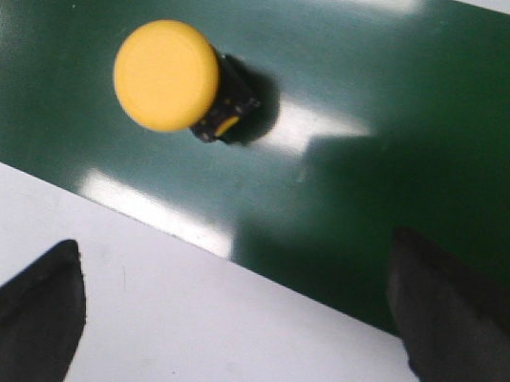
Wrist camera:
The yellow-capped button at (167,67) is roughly 3.8 cm across.
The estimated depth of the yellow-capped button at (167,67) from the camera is 16.2 cm.
